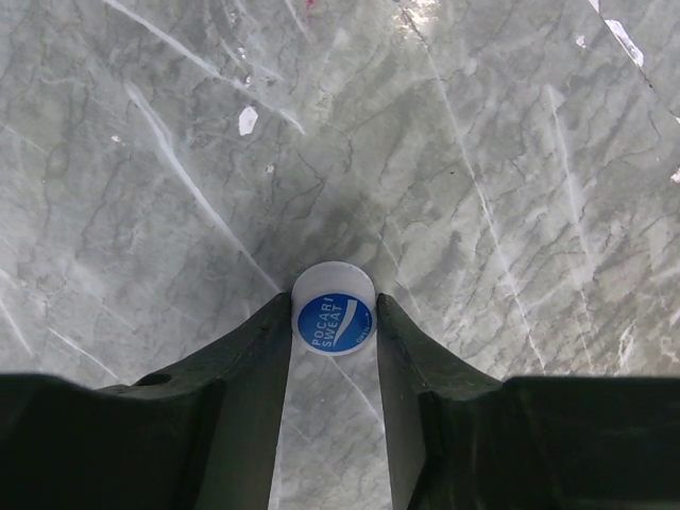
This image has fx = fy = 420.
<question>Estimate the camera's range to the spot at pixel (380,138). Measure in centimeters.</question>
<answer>12.5 cm</answer>
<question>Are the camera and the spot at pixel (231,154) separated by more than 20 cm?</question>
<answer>No</answer>
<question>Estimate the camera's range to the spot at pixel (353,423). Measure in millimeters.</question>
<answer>186 mm</answer>
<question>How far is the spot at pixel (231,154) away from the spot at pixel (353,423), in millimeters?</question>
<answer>128 mm</answer>
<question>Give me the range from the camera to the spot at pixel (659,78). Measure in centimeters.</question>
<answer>12.3 cm</answer>
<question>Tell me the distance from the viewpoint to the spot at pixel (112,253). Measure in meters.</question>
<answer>0.136 m</answer>
